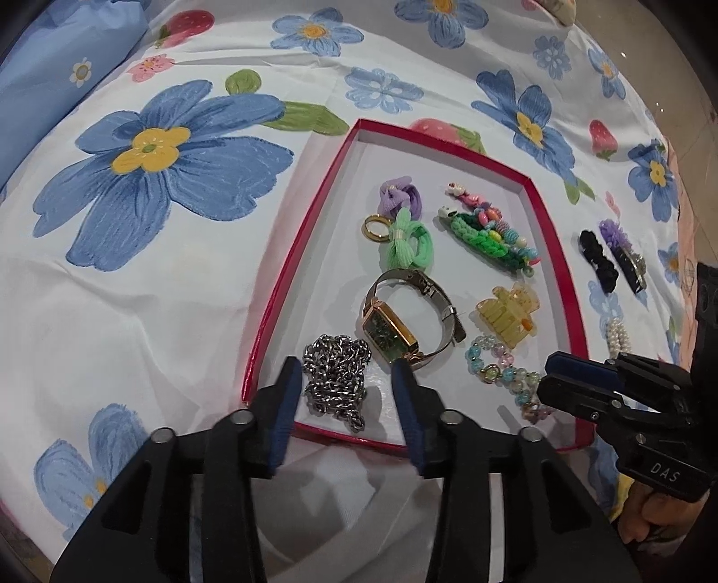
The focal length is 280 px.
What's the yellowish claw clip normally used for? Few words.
holding hair in place
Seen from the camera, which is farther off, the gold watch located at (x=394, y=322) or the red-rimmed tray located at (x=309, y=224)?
the red-rimmed tray
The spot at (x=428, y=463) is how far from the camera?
roughly 6.5 cm
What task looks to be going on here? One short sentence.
Jewelry and hair accessories are being sorted or tidied.
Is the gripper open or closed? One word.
Open
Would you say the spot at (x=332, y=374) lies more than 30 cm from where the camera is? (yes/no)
no
